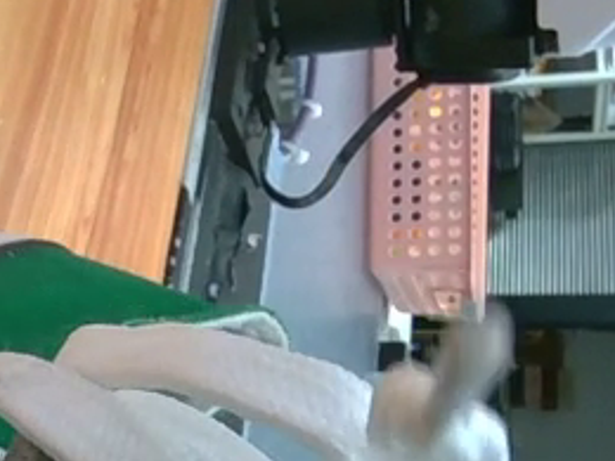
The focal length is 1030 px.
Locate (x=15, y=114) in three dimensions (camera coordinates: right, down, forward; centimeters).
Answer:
(-8.5, -3.4, 29.3)

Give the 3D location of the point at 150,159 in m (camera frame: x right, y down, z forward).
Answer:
(-0.062, -0.028, 0.401)

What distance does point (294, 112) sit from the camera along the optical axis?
2.017 feet

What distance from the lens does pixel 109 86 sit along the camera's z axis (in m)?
0.363

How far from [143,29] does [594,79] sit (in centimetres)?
491.5

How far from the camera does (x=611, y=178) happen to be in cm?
502.1

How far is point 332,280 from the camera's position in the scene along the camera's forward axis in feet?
2.513

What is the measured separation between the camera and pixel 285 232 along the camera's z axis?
2.029ft

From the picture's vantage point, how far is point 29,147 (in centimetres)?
30.1

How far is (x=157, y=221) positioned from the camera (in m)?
0.407

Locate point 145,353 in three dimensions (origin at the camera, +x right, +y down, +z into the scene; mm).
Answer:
(-19, 14, 116)

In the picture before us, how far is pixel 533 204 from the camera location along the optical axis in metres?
5.020

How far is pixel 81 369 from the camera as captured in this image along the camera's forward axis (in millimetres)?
116
